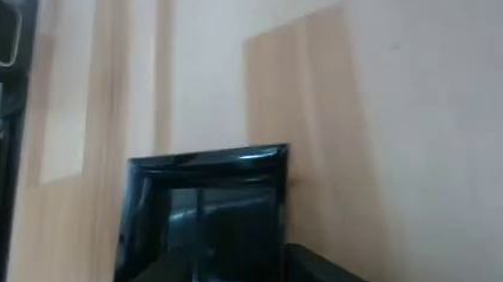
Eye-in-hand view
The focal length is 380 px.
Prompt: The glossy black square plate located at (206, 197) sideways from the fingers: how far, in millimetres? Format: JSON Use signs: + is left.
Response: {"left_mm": 11}

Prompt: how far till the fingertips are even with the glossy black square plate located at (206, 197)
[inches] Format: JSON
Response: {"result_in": 1.0}

